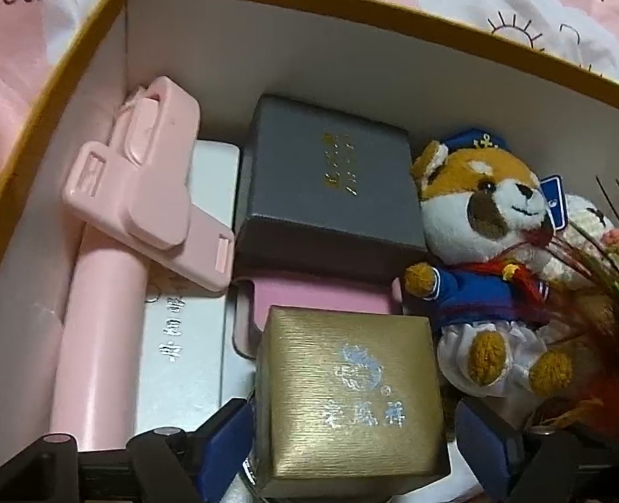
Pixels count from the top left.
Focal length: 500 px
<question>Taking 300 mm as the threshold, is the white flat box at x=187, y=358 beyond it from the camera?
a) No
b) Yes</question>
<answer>a</answer>
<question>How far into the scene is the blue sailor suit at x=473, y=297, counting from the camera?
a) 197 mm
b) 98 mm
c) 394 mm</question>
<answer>a</answer>
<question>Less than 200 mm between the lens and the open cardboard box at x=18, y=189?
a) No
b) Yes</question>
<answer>b</answer>
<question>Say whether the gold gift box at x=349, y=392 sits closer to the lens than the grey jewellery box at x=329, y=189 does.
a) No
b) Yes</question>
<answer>b</answer>
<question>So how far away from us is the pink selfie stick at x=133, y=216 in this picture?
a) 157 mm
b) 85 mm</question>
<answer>a</answer>
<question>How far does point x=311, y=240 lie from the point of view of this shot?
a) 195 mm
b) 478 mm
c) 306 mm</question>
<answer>a</answer>
